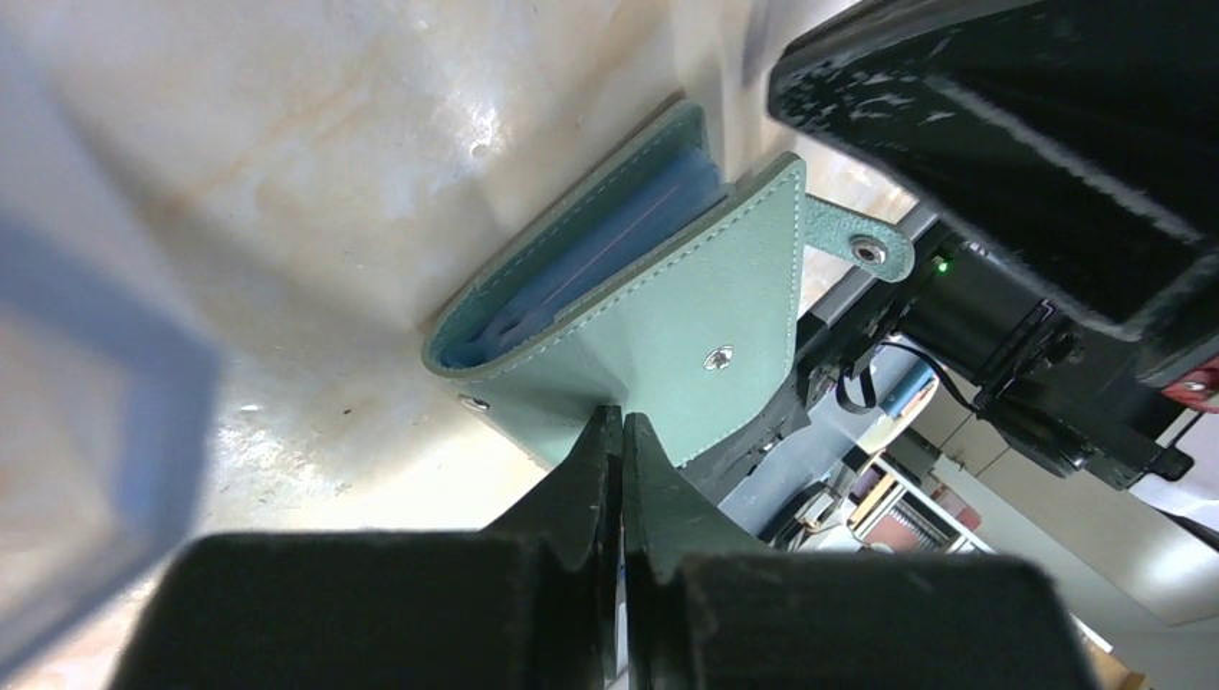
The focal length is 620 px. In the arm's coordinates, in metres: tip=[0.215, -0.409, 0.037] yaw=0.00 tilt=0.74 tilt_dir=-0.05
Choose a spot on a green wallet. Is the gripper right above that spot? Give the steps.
Green wallet: pixel (670, 344)
Where the gripper would land: (558, 368)
Offset right in the picture ≈ 0.011 m
Offset up in the picture ≈ 0.026 m
Picture right, in the arm's axes = (cos(yaw), sin(yaw)) = (cos(0.00), sin(0.00)) = (1.000, 0.000)
Picture up, in the arm's axes = (-sin(yaw), cos(yaw)) = (0.000, 1.000)
Move = offset right × picture right + offset up × picture up = 0.011 × (1.000, 0.000) + 0.026 × (0.000, 1.000) = (0.011, 0.026) m
Goal = tip + move = (0.215, -0.409) + (0.011, 0.026) = (0.226, -0.383) m
Distance to move = √(0.011² + 0.026²) = 0.028 m
Lined up (within 0.02 m)? 0.028 ≥ 0.02, so no
